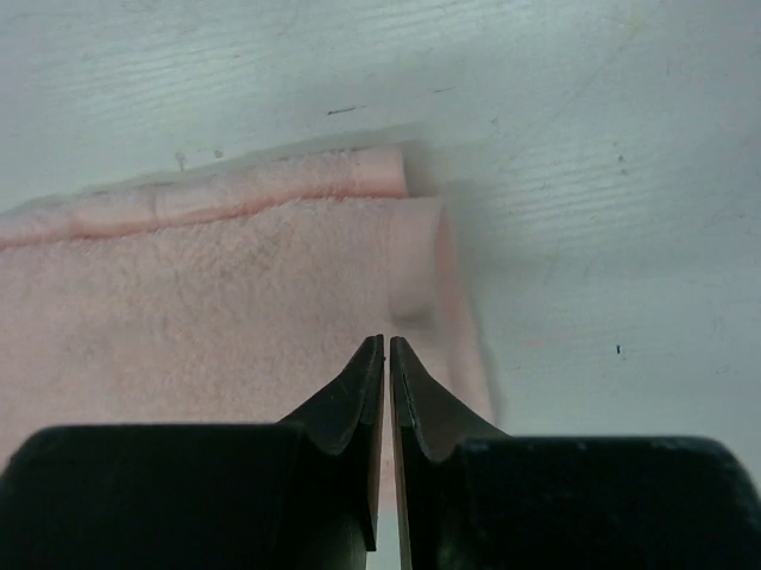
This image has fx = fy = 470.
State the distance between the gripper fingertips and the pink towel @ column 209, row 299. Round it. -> 3 in
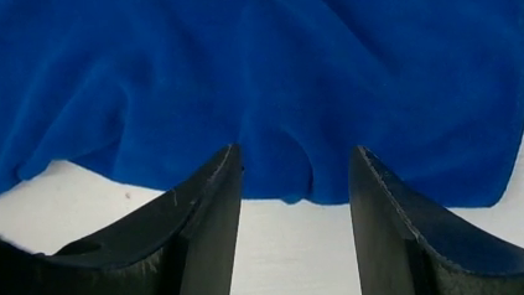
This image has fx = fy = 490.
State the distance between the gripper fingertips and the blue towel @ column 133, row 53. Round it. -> 8 in
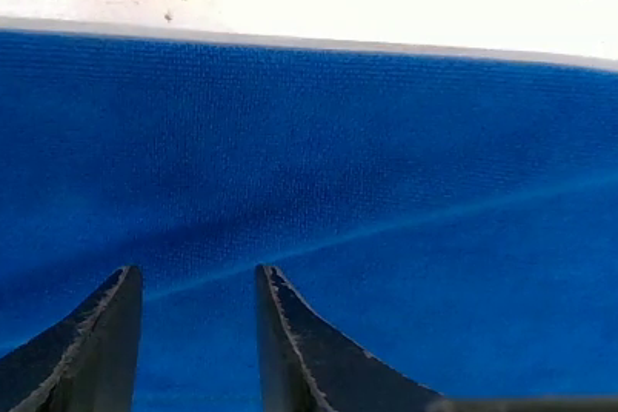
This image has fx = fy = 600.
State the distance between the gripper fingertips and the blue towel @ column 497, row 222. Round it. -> 4 in
